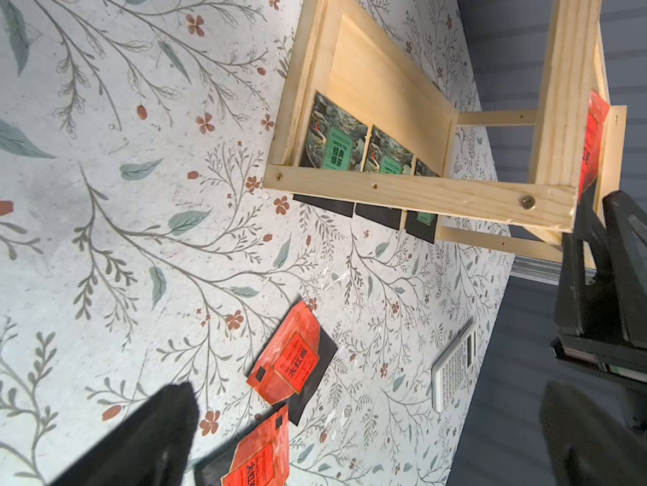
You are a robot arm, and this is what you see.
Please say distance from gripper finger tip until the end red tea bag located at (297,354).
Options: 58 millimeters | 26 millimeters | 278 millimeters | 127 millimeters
278 millimeters
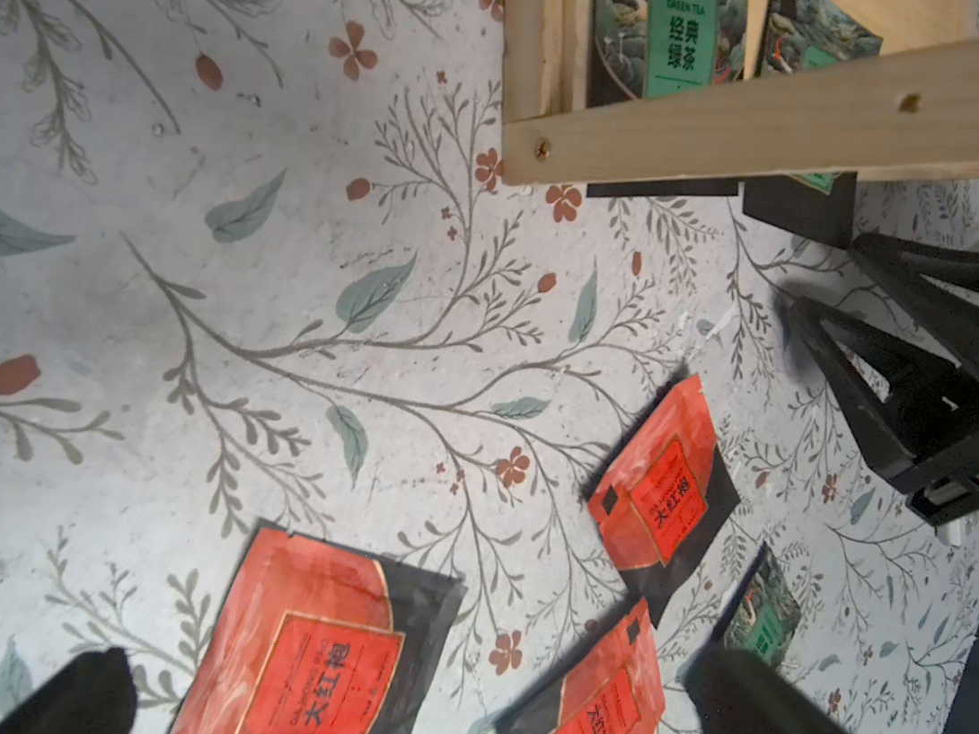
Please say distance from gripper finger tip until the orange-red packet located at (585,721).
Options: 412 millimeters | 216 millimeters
216 millimeters
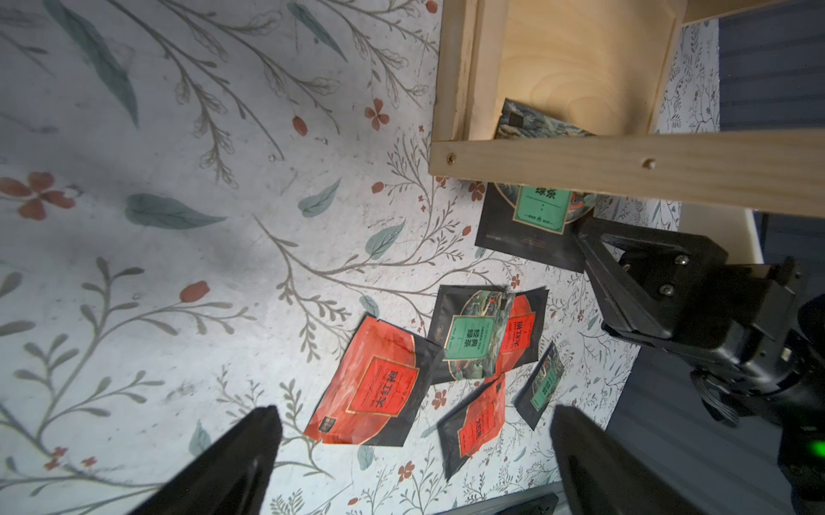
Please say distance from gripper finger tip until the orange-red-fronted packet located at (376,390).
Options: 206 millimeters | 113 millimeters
113 millimeters
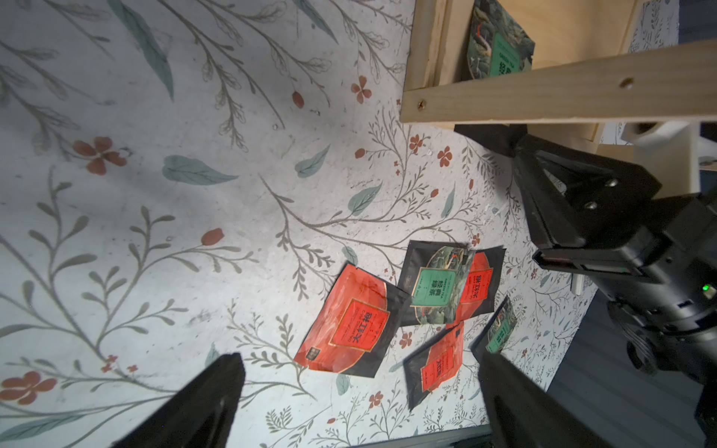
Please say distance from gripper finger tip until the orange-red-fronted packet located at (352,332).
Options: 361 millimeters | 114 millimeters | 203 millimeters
114 millimeters
